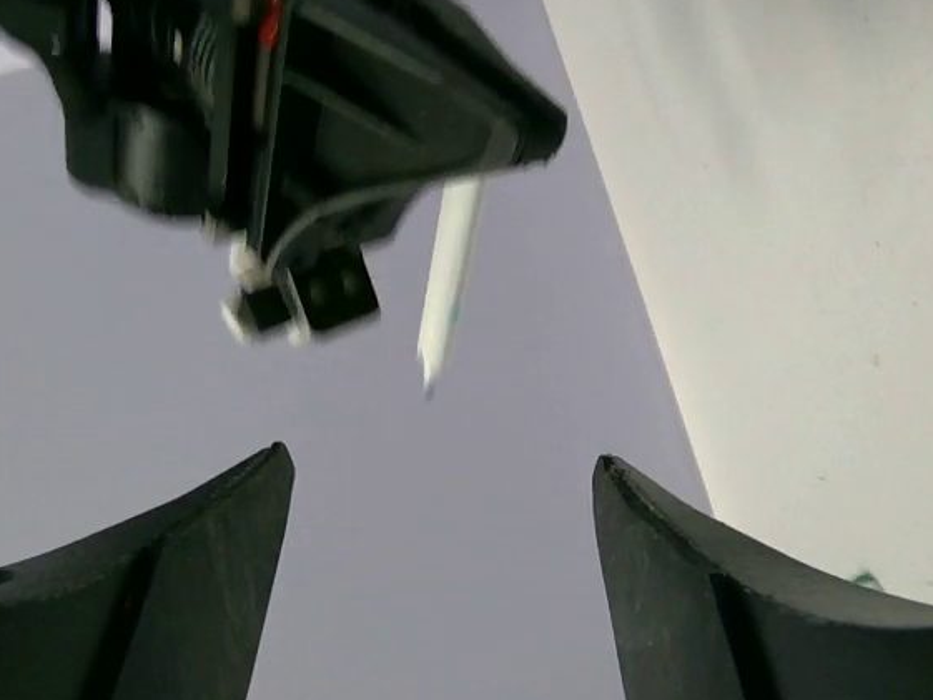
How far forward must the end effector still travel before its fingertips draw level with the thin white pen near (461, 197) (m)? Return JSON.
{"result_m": 0.098}
